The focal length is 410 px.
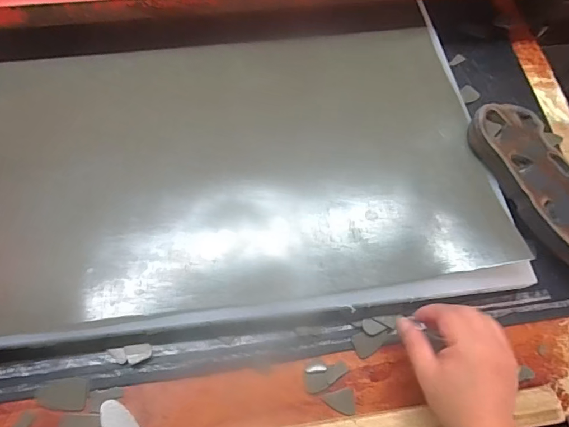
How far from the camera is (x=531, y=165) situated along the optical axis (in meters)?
0.50

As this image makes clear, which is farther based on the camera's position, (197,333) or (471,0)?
(471,0)

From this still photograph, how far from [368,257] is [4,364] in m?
0.38

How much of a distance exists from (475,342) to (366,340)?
0.11 meters

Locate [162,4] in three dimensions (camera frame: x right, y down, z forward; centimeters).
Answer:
(-14.1, -24.1, 45.8)

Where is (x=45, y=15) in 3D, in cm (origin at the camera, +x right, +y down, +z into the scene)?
(-26.7, -22.0, 43.0)

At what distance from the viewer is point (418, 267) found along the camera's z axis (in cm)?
43.1

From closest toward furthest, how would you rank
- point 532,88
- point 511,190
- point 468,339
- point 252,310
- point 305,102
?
point 468,339
point 252,310
point 511,190
point 305,102
point 532,88

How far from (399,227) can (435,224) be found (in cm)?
3.9

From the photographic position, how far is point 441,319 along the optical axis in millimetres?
381

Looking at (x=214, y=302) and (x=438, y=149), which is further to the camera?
(x=438, y=149)

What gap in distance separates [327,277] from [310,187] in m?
0.10

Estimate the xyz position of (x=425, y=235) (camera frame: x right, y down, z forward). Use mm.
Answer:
(146, 23, 446)

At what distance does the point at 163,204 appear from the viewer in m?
0.43

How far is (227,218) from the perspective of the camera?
43.0cm

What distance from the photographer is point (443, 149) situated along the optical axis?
19.73 inches

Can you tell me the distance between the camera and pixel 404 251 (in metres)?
0.44

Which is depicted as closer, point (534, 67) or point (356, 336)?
point (356, 336)

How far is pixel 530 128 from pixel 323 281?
0.33m

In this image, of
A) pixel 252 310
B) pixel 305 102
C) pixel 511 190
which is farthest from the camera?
pixel 305 102

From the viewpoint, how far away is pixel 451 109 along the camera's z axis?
535mm

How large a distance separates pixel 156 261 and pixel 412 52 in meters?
0.44

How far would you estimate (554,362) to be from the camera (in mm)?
465
